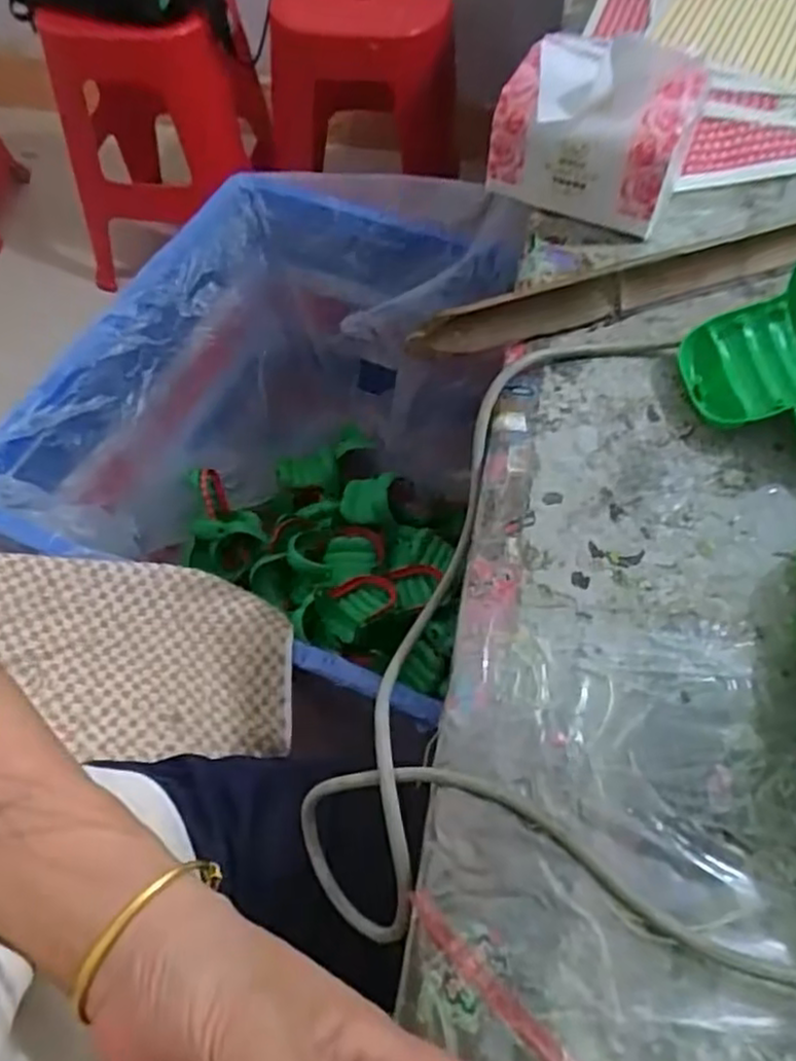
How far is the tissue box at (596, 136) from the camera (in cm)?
50.5
